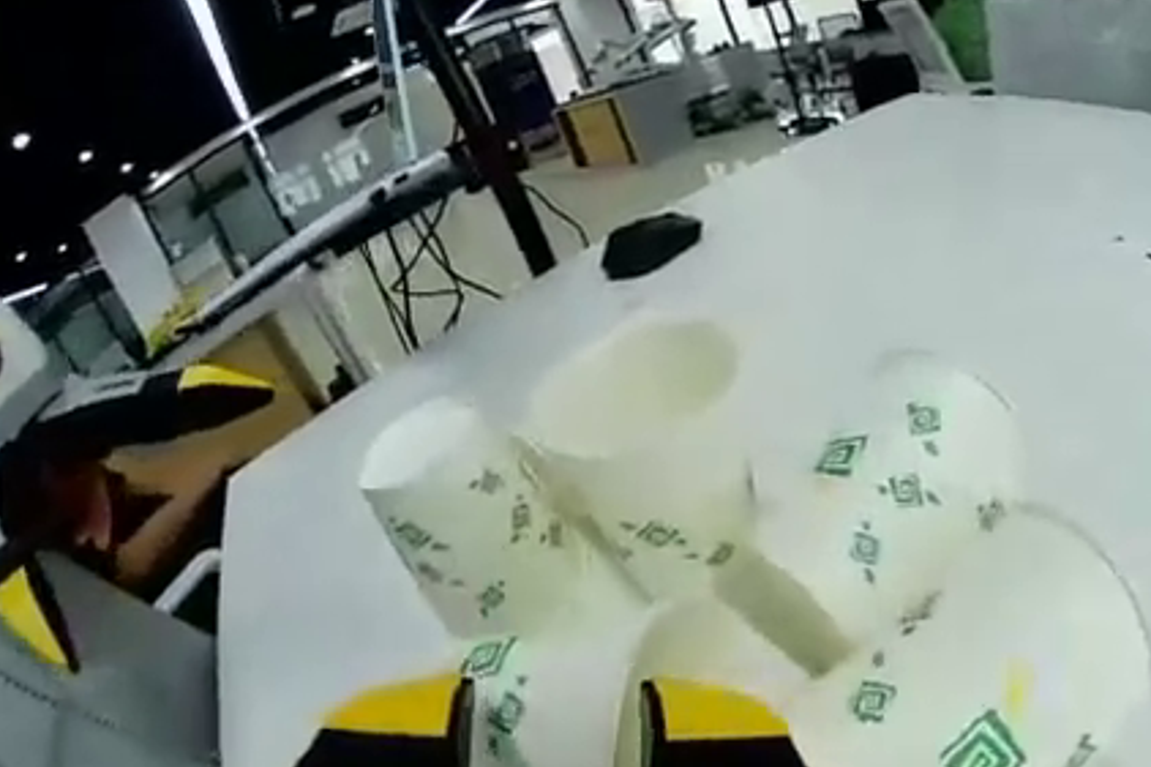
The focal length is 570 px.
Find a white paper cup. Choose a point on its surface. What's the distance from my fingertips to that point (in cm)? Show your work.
Where the fingertips would meet: at (599, 641), depth ≈ 12.8 cm
White paper cup: at (653, 451), depth ≈ 15.4 cm
Forward = object depth - fingertip depth = 15.4 - 12.8 = 2.6 cm
Right of the fingertips ≈ 1.6 cm
Down from the fingertips ≈ -4.3 cm
Total distance = √(forward² + right² + down²) = √(2.6² + 1.6² + (-4.3)²) = 5.3 cm
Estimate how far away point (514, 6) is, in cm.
487.3
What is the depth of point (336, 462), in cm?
42.1
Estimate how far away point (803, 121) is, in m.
3.861
